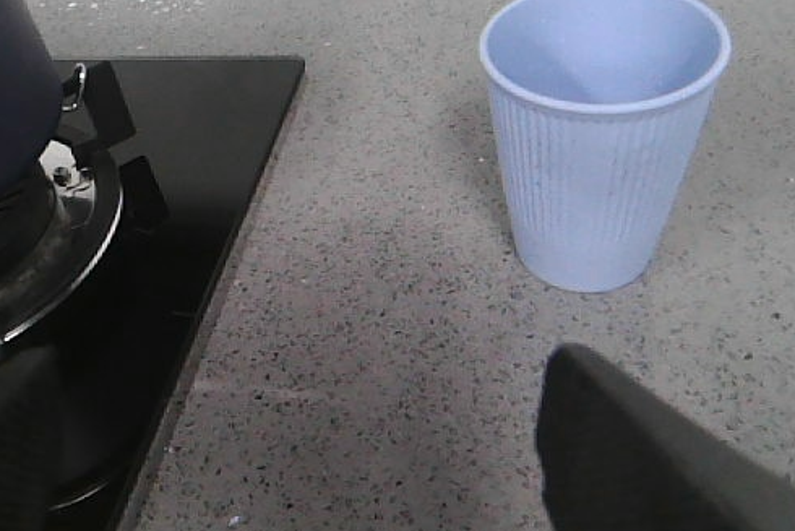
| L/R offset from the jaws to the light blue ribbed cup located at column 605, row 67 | right 119mm |
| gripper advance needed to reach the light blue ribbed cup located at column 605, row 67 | 212mm |
